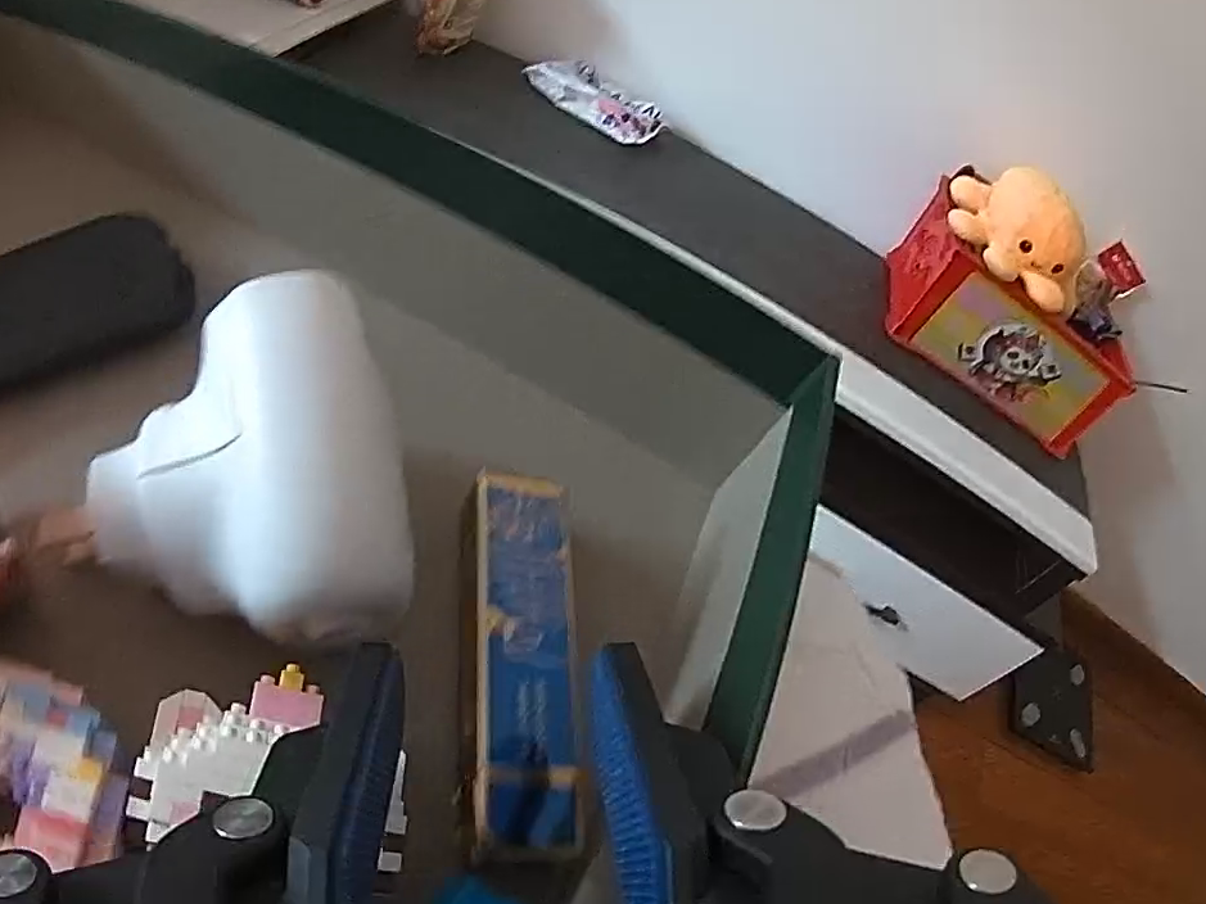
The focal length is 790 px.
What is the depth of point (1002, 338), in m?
0.800
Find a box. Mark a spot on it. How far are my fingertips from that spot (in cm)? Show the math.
Where the fingertips would meet: pixel (496, 689), depth ≈ 12.9 cm
Box: pixel (516, 668), depth ≈ 14.3 cm
Forward = object depth - fingertip depth = 14.3 - 12.9 = 1.4 cm
Right of the fingertips ≈ 0.4 cm
Down from the fingertips ≈ 0.0 cm
Total distance = √(forward² + right² + down²) = √(1.4² + 0.4² + 0.0²) = 1.5 cm
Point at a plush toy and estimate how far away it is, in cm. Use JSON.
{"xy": [1022, 221], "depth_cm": 71.7}
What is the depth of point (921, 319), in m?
0.839
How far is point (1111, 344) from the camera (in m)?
0.800
